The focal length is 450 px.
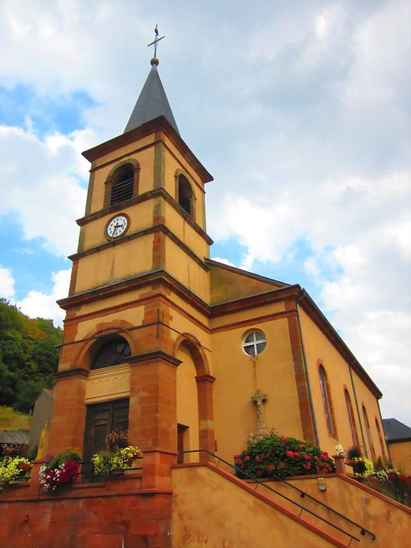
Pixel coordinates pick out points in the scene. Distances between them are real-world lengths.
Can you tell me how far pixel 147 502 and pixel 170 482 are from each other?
70 cm

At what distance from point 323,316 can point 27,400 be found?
4521 centimetres

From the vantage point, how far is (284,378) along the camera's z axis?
14883mm

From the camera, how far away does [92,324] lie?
15312 mm

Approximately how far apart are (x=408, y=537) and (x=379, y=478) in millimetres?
4274

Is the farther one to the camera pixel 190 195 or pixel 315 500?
pixel 190 195

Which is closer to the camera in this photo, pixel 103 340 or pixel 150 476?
pixel 150 476

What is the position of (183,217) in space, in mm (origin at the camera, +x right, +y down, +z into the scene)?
(-874, -2243, 18078)

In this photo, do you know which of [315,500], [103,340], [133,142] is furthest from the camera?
[133,142]

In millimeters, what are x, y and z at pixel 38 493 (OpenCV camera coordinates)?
(-4239, 5569, 11430)

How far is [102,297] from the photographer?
51.0 feet

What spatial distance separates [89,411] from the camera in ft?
46.4

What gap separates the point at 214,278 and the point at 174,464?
868cm

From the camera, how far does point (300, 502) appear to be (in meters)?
10.9

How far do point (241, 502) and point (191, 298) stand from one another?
766 cm

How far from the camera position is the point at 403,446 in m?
38.4

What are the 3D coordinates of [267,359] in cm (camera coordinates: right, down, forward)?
(214, 292, 1549)

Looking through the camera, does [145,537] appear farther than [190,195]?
No

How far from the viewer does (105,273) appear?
16281 millimetres

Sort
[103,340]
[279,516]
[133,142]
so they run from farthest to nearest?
[133,142], [103,340], [279,516]

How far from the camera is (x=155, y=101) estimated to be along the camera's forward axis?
883 inches

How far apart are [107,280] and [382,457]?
65.5 feet

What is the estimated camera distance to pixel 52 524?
10852mm
